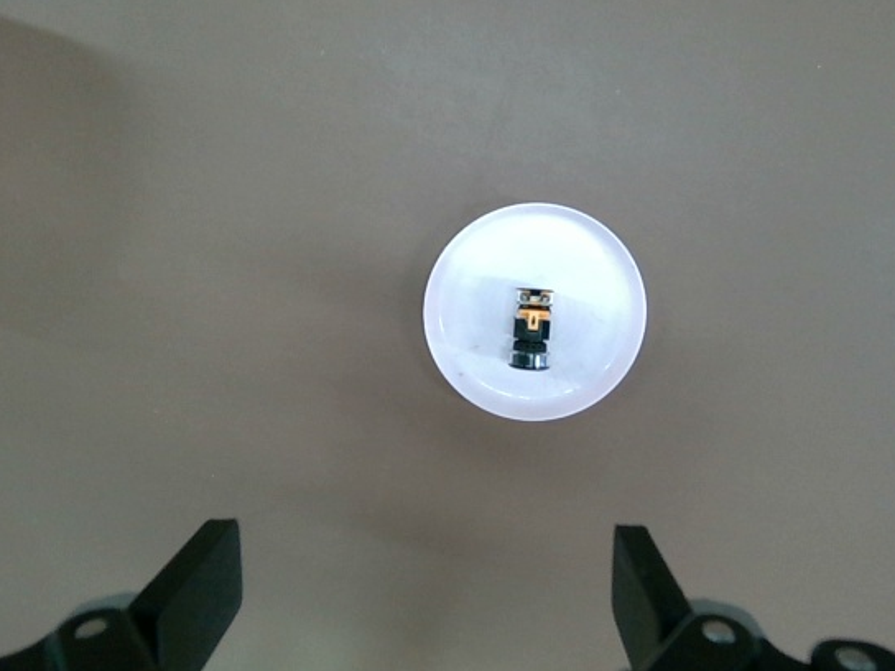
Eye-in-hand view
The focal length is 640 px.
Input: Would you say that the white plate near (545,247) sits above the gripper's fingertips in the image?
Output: yes
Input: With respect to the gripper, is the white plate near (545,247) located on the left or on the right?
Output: right
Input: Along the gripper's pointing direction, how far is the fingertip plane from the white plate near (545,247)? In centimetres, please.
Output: 37.8 centimetres
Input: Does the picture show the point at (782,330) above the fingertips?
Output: yes
